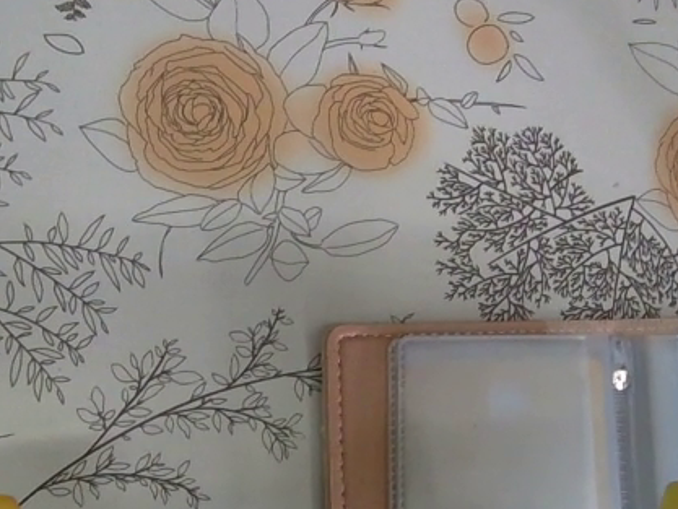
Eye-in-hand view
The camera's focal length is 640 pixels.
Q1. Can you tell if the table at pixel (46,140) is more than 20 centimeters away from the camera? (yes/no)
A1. no

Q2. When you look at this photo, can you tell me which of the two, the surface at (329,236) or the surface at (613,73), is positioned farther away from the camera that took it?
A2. the surface at (613,73)

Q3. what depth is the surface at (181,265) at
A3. ~14.9 centimeters

